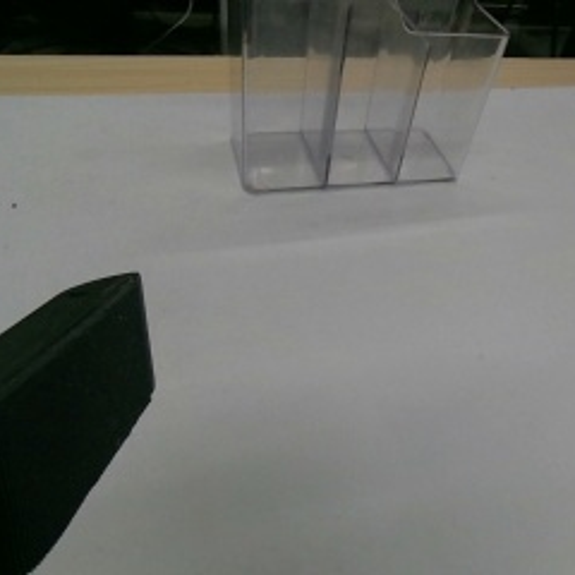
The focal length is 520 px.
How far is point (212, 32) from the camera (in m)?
1.676
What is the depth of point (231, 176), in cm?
28.0
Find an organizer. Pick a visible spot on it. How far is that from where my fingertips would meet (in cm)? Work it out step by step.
Where the fingertips would meet: at (413, 297), depth ~ 11.2 cm
Organizer: at (365, 75), depth ~ 24.2 cm
Ahead = object depth - fingertip depth = 24.2 - 11.2 = 13.0 cm
Right of the fingertips ~ -1.1 cm
Down from the fingertips ~ -10.1 cm
Total distance = sqrt(ahead**2 + right**2 + down**2) = sqrt(13.0**2 + (-1.1)**2 + (-10.1)**2) = 16.5 cm
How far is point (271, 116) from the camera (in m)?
0.244
